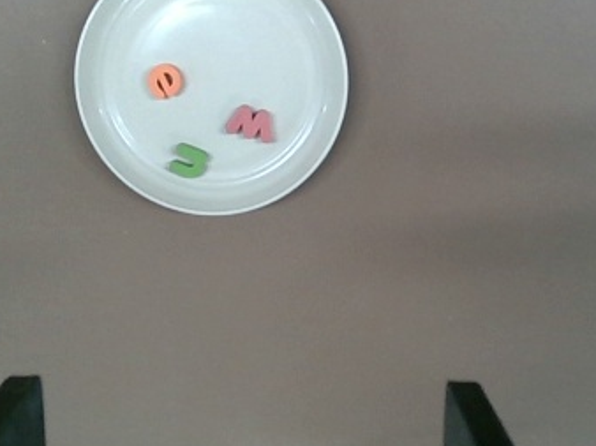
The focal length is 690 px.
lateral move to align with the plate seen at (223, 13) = 3.9 centimeters to the left
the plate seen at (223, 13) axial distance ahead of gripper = 35.9 centimeters
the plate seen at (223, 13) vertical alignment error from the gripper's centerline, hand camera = 11.9 centimeters up
